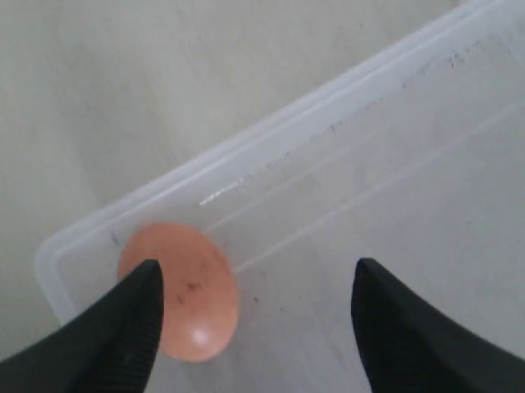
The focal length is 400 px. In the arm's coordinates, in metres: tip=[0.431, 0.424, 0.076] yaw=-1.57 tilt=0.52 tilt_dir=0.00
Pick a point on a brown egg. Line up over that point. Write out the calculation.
Brown egg: at (201, 295)
Spot straight below the gripper: (256, 271)
Offset right in the picture ~ -0.019 m
Offset up in the picture ~ -0.005 m
Picture right, in the arm's axes = (cos(yaw), sin(yaw)) = (cos(-1.57), sin(-1.57)) = (0.001, -1.000)
Picture up, in the arm's axes = (-sin(yaw), cos(yaw)) = (1.000, 0.001)
Move = offset right * picture right + offset up * picture up = -0.019 * (0.001, -1.000) + (-0.005) * (1.000, 0.001) = (-0.005, 0.019) m
New position = tip + move = (0.431, 0.424) + (-0.005, 0.019) = (0.426, 0.443) m
Length of the move = sqrt((-0.005)**2 + 0.019**2) = 0.01965 m
Lined up before moving (within 0.02 m)? 0.01965 < 0.02, so yes
